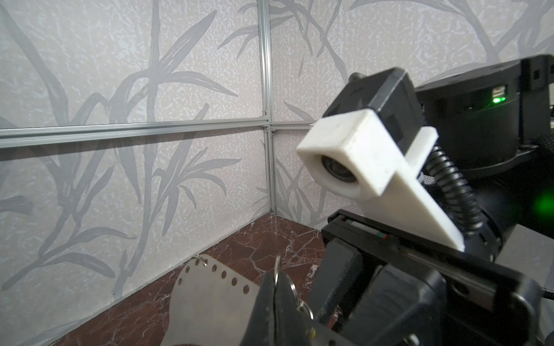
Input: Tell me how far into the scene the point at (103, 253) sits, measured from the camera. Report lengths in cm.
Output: Roughly 47.9 cm.
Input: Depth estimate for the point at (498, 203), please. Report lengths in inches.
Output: Roughly 5.3 in.
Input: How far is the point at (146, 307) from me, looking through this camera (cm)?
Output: Roughly 46.1 cm.
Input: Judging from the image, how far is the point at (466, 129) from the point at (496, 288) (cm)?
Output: Roughly 8.4 cm.
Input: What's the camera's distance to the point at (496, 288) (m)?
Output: Roughly 0.079 m.
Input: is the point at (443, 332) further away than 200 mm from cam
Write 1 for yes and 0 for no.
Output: 0
